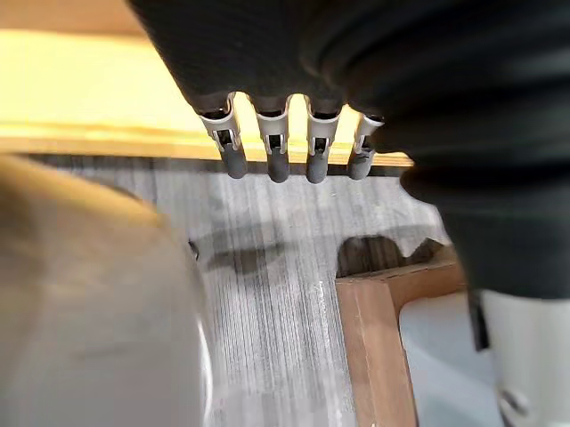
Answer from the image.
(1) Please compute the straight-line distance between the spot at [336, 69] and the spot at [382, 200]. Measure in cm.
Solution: Looks like 69.9 cm.
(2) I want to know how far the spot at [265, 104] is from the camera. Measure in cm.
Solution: Looks like 10.9 cm.
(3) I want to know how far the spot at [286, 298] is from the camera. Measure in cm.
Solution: Approximately 57.7 cm.
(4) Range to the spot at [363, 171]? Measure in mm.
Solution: Estimated at 147 mm.
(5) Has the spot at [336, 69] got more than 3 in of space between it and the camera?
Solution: No
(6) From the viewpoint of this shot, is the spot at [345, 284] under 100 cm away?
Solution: Yes
